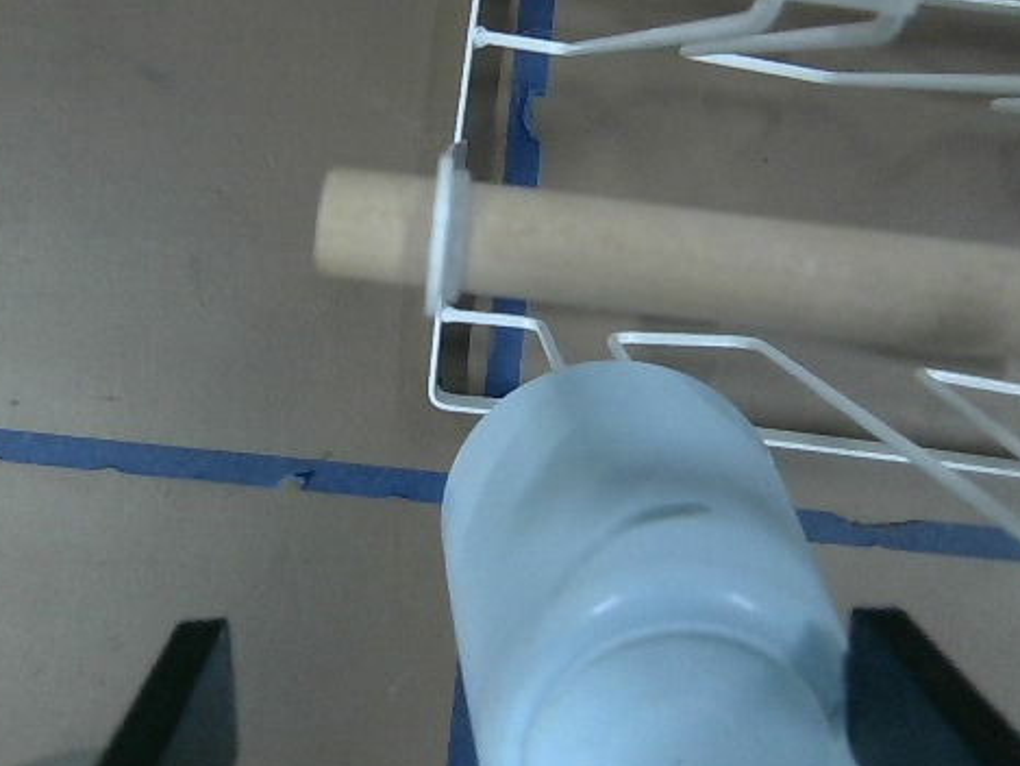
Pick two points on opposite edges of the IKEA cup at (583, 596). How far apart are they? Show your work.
Physical size ≈ 6.4 cm
Endpoints: (453, 613), (817, 566)
Size in pixels = √((817 − 453)² + (613 − 566)²) = 367 px
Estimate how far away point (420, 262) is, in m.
0.119
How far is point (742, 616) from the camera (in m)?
0.142
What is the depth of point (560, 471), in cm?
17.7
